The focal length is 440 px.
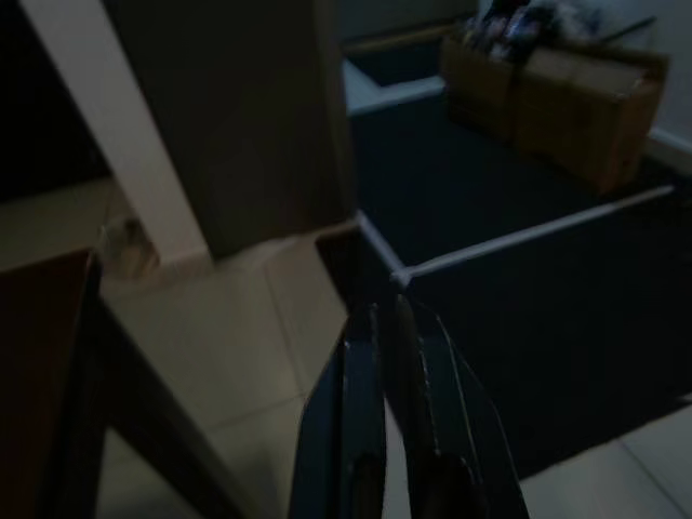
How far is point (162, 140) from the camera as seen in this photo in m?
1.094

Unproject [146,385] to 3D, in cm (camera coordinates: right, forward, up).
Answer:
(-16.9, 36.7, -10.6)

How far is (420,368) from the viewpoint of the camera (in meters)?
0.078

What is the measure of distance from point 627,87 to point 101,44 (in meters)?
1.307

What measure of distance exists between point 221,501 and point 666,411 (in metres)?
0.837

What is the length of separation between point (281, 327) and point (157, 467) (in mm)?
716

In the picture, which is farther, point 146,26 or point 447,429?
point 146,26

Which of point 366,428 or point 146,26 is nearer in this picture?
point 366,428

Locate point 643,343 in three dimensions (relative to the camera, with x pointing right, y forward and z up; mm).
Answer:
(637, 944, -183)

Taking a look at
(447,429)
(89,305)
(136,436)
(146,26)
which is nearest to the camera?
(447,429)

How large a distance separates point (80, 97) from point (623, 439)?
1324 millimetres

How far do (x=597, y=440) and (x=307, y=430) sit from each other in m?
0.939

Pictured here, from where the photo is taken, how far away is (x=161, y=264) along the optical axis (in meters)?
1.314

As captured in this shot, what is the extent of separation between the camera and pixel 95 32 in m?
0.919

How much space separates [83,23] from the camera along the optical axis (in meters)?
0.904

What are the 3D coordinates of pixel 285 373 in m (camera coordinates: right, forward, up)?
(-0.143, 1.007, -0.263)

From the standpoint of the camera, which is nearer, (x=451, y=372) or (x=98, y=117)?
(x=451, y=372)

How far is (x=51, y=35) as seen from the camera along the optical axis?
902mm

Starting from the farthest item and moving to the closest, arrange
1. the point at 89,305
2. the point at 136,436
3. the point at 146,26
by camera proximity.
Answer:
the point at 146,26
the point at 136,436
the point at 89,305

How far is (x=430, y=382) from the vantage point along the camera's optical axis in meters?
0.076

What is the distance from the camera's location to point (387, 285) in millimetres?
1183

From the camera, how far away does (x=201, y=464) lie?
43.8 centimetres
